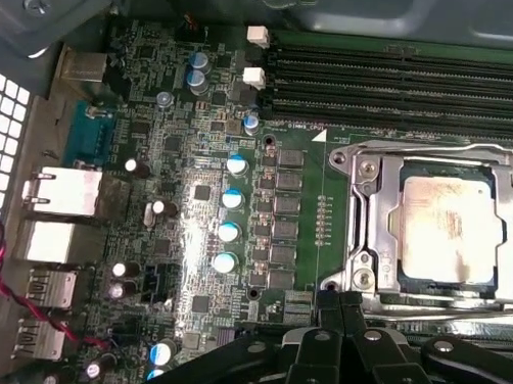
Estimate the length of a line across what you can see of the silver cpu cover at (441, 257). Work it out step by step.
Actual span: about 7.4 cm
Edges: (440, 319), (445, 147)
Span in the image = sqrt((445 - 440)^2 + (319 - 147)^2) = 172 px
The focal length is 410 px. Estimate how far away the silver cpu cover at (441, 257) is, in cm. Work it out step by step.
Distance = focal length * actual span / span in the image = 410 * 7.4 / 172 = 17.6 cm
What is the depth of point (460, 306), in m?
0.168
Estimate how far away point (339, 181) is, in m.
0.180
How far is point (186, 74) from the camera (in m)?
0.190
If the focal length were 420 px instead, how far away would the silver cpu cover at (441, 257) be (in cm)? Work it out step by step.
Distance = focal length * actual span / span in the image = 420 * 7.4 / 172 = 18.1 cm
